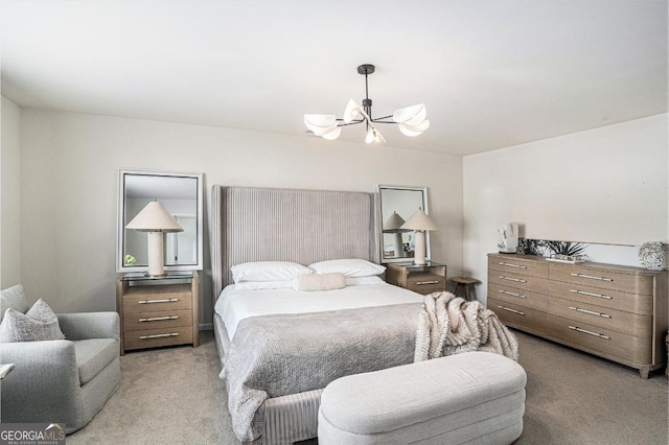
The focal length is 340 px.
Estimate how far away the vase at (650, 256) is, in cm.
308.4
